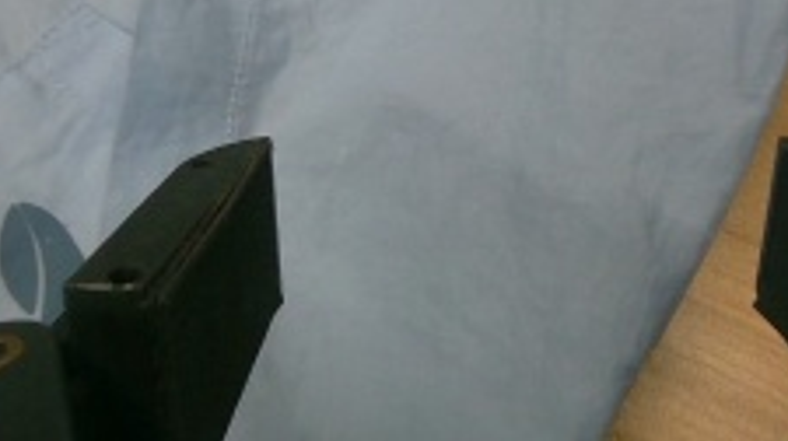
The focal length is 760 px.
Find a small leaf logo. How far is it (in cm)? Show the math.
Location: (40, 257)
Edge pixels: (17, 298), (52, 217)
Apparent size = √((52 - 17)² + (298 - 217)²) = 88 px
Actual size ≈ 1.6 cm
Depth = focal length · actual size / apparent size = 760 · 1.6 / 88 = 13.8 cm
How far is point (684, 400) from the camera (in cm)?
13.7
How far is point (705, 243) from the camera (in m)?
0.141
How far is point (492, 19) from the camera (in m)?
0.157
